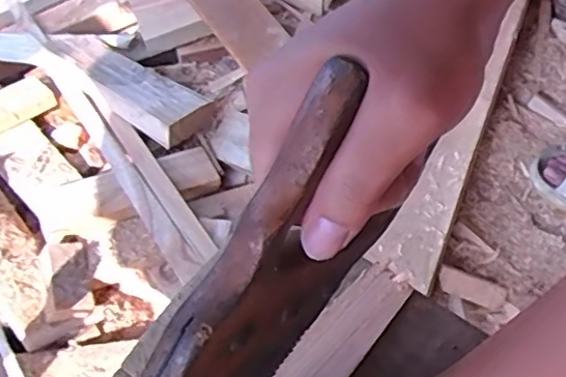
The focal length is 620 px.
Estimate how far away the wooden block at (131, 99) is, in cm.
120.5
